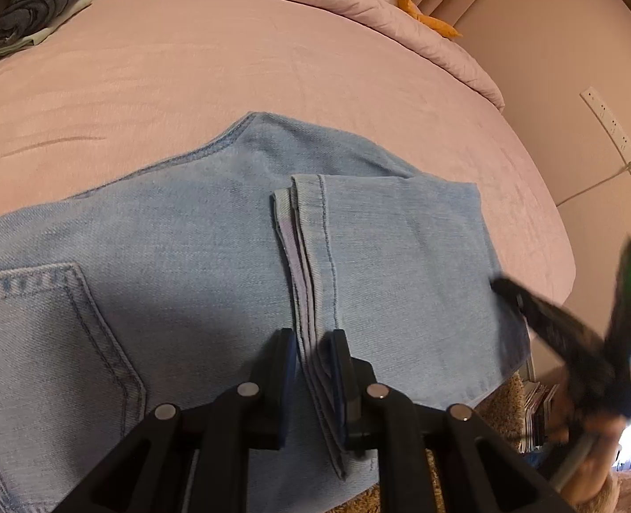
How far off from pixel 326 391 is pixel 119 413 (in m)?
0.088

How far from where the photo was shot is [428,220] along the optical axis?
178 mm

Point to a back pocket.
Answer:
[40,335]

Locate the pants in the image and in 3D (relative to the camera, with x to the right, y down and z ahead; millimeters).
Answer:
(159, 256), at (-63, -1, 98)

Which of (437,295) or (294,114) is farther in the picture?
(294,114)

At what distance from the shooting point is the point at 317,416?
0.338ft

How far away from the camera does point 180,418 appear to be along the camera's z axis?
59 mm

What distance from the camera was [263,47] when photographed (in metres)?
0.219

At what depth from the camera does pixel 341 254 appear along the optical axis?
133mm

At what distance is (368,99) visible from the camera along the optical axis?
9.60 inches

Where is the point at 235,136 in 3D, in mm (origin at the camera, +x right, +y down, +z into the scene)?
(-43, -65, 134)

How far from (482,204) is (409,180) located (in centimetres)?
14.2

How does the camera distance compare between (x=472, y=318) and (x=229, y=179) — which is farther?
(x=472, y=318)

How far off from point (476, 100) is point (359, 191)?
0.732 m

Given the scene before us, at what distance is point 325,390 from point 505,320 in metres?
0.181

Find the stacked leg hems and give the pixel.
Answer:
(309, 256)

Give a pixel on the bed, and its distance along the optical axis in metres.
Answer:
(225, 60), 0.184 metres

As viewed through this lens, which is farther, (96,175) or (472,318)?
(472,318)

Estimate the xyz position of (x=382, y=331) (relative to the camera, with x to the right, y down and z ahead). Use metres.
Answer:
(0.034, 0.038, 0.132)

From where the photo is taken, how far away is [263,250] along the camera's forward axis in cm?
12.2

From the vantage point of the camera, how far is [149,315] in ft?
0.293
